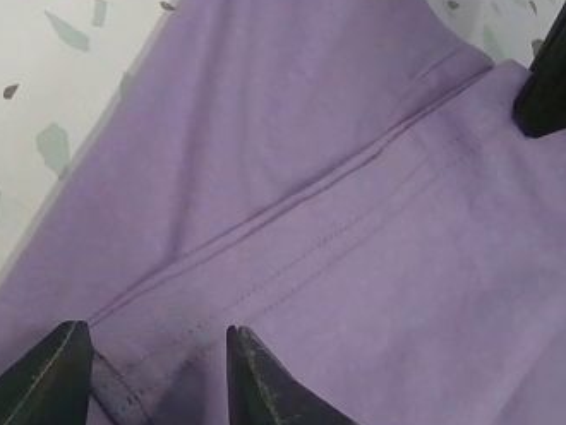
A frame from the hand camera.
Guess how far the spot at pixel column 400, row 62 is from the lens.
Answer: 9.8 in
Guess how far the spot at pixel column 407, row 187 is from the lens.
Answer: 9.1 in
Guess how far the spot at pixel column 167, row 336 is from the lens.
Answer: 6.3 in
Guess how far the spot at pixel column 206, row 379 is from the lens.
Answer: 6.4 in
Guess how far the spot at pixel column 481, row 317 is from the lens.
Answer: 8.9 in
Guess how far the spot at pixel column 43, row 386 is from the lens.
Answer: 3.9 in
